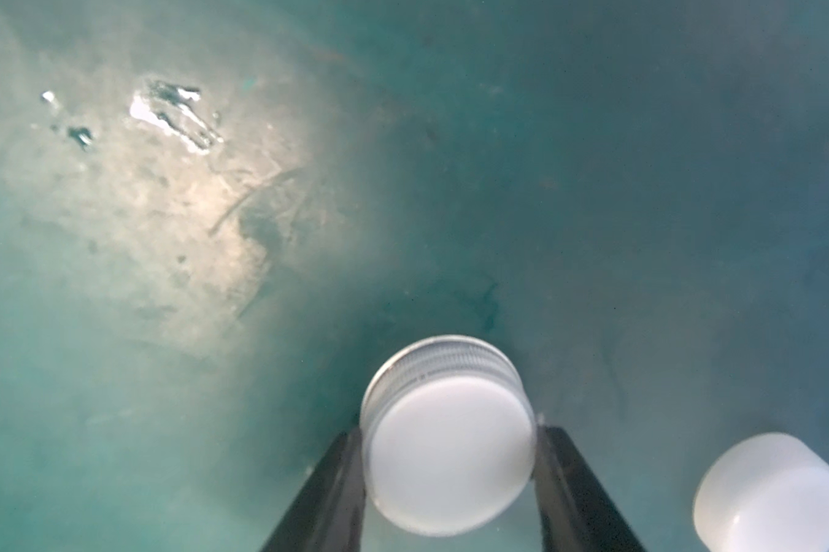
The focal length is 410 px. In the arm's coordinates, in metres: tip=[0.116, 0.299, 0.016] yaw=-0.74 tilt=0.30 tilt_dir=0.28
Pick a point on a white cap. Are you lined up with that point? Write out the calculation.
White cap: pixel (448, 469)
Spot straight below the gripper: (438, 457)
Gap right in the picture ≈ 0.001 m
Gap up in the picture ≈ 0.003 m
Picture right, in the arm's axes = (cos(yaw), sin(yaw)) = (cos(-0.74), sin(-0.74)) = (0.738, -0.674)
Picture up, in the arm's axes = (-sin(yaw), cos(yaw)) = (0.674, 0.738)
Move = gap right × picture right + gap up × picture up = 0.001 × (0.738, -0.674) + 0.003 × (0.674, 0.738) = (0.003, 0.002) m
Goal = tip + move = (0.116, 0.299) + (0.003, 0.002) = (0.119, 0.301) m
Distance to move = √(0.003² + 0.002²) = 0.004 m
Lined up (within 0.02 m)? 0.004 < 0.02, so yes
